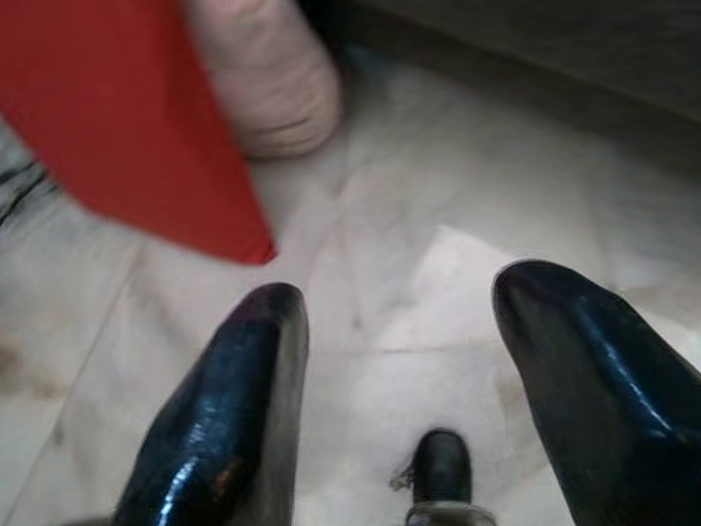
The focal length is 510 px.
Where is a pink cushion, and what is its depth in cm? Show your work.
Location: (263, 75)
Opposite edges: (211, 85), (319, 40)
Size in pixels = sqrt((319 - 211)^2 + (85 - 40)^2) = 117 px
True size ≈ 12.8 cm
Depth = focal length * true size / size in pixels = 510 * 12.8 / 117 = 55.8 cm
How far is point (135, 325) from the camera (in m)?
0.791
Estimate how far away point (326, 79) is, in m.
0.589
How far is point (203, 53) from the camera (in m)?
0.468
